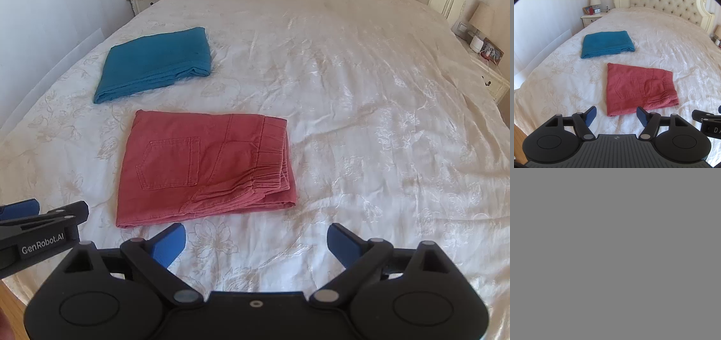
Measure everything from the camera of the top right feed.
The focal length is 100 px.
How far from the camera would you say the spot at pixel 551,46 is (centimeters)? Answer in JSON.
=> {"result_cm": 103.9}
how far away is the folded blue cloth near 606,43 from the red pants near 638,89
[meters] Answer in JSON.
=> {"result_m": 0.367}
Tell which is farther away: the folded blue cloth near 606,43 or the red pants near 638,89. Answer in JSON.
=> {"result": "folded blue cloth"}
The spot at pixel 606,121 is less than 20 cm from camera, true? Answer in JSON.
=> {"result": false}
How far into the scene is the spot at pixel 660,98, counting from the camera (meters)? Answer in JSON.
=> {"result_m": 0.345}
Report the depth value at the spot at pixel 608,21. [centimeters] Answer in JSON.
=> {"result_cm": 83.7}
